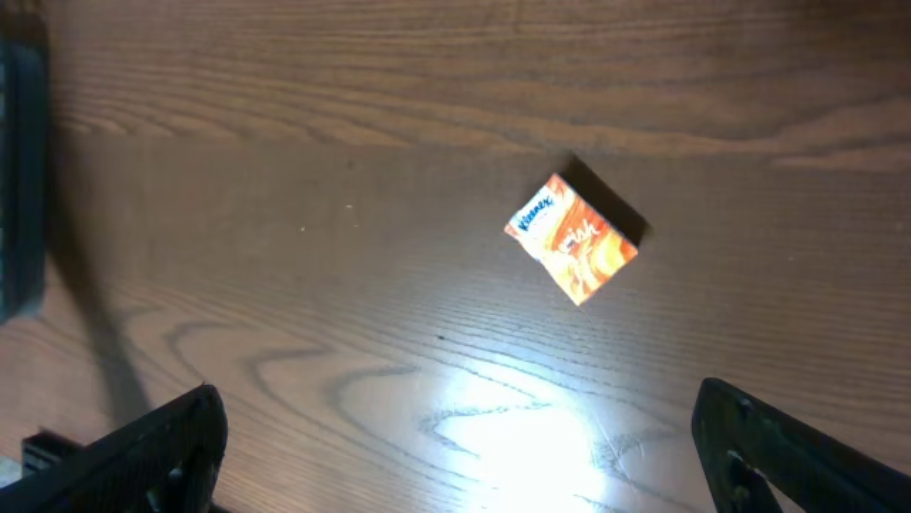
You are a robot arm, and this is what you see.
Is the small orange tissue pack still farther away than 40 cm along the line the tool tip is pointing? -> no
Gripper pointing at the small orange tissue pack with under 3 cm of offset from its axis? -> no
